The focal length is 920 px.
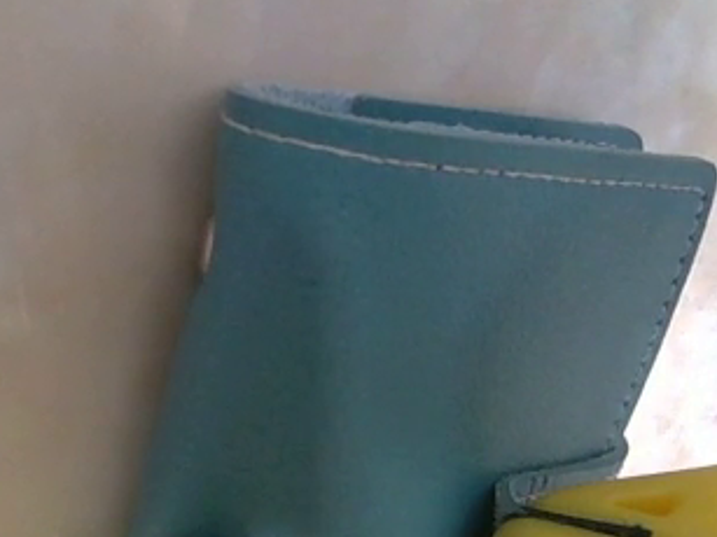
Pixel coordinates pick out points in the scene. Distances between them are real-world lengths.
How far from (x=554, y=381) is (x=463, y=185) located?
0.114 ft

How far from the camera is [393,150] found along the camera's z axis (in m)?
0.082

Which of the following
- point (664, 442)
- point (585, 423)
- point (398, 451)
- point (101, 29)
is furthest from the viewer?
point (664, 442)

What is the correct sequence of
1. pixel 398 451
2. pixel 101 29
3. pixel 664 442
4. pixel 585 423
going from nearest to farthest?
pixel 101 29 < pixel 398 451 < pixel 585 423 < pixel 664 442

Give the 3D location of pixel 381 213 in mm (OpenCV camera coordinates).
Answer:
(2, -5, 84)

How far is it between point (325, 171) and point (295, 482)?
32mm

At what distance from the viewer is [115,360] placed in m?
0.090

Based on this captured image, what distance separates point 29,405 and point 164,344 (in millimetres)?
16

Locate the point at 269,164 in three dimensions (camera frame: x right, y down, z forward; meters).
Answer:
(-0.008, -0.009, 0.080)

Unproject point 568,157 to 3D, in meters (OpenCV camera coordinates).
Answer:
(0.021, -0.011, 0.097)

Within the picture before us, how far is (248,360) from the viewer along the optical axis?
8.6cm

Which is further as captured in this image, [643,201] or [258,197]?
[643,201]

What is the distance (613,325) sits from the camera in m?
0.117

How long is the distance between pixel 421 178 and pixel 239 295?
0.064ft

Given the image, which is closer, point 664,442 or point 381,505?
point 381,505

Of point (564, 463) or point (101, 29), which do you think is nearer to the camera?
point (101, 29)

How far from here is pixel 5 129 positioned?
2.89 inches

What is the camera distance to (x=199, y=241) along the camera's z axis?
0.093 metres

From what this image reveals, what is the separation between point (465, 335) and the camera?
0.098 m

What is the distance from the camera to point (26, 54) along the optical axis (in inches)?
2.86

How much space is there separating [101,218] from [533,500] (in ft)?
0.202

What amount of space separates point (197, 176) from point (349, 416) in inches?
1.11

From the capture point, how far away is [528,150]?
9.3 centimetres
